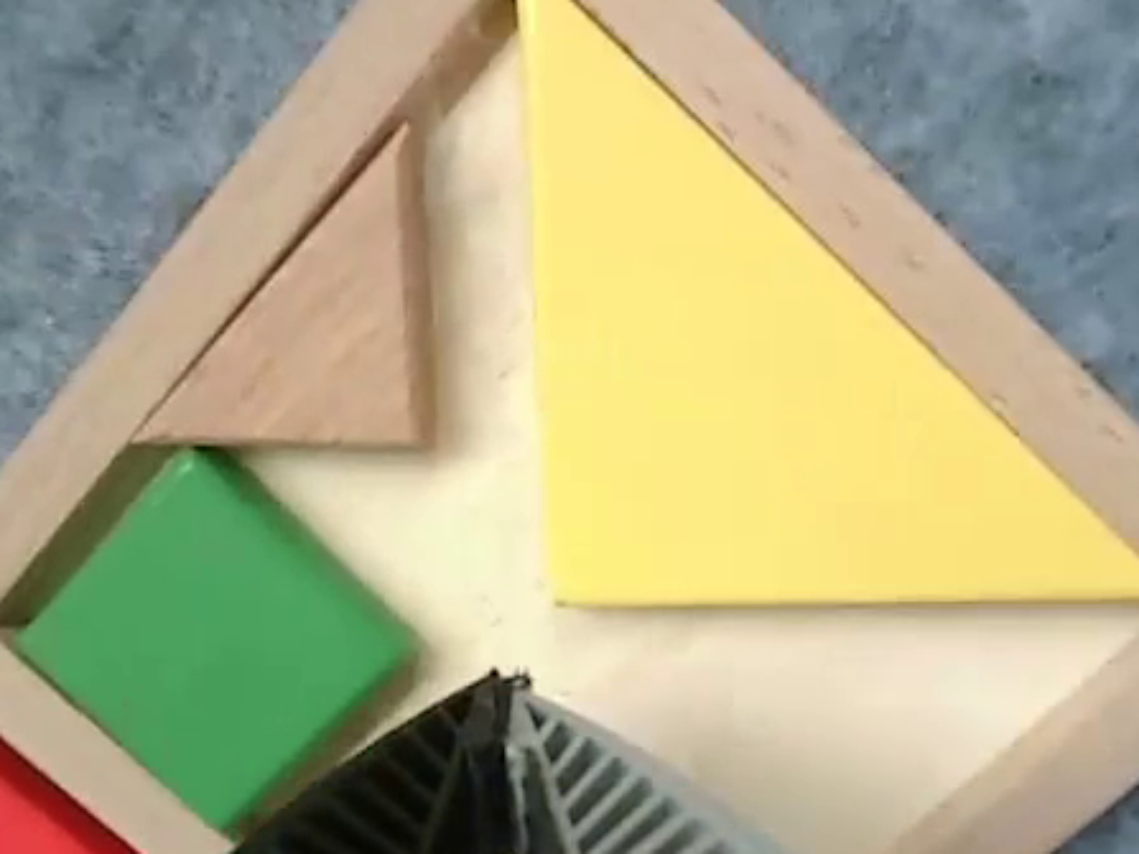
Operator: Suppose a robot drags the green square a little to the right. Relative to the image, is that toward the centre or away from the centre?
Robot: Toward the centre.
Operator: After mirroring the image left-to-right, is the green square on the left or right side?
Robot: Right.
